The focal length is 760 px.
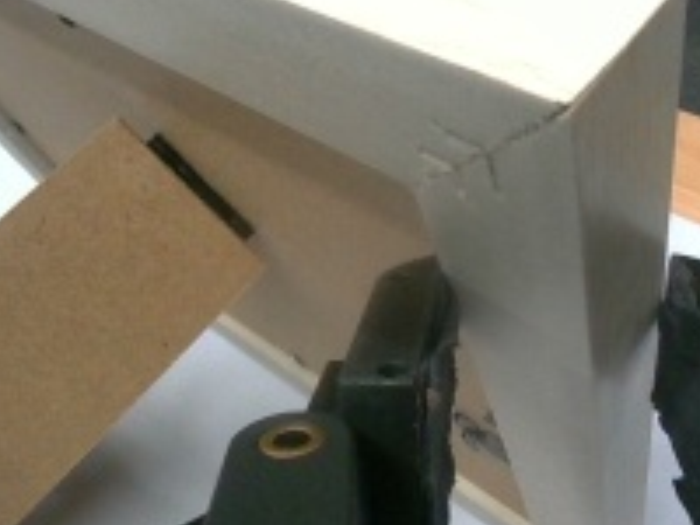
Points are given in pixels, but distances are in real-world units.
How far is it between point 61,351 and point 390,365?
0.466 feet

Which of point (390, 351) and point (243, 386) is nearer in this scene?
point (390, 351)

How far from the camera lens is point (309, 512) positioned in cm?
6.0

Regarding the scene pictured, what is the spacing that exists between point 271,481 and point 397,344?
20mm

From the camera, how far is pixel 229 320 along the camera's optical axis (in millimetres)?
302

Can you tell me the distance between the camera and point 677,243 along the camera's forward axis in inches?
11.98

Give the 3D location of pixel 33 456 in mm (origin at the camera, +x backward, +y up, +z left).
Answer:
(-196, -47, 75)

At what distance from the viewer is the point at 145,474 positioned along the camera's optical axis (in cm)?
27.1

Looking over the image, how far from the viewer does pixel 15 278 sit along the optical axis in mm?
190

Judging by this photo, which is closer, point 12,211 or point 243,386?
point 12,211

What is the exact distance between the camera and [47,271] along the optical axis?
0.191 m

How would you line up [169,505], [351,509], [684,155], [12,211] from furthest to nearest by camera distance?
[684,155]
[169,505]
[12,211]
[351,509]

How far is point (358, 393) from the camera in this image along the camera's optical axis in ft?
0.234

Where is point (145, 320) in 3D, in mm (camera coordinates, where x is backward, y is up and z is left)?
(-200, -15, 50)

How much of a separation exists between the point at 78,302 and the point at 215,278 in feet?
0.104

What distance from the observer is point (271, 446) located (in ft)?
0.228

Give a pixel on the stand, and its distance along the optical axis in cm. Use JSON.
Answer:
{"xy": [5, 341], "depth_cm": 19.1}

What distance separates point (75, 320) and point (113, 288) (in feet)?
0.037
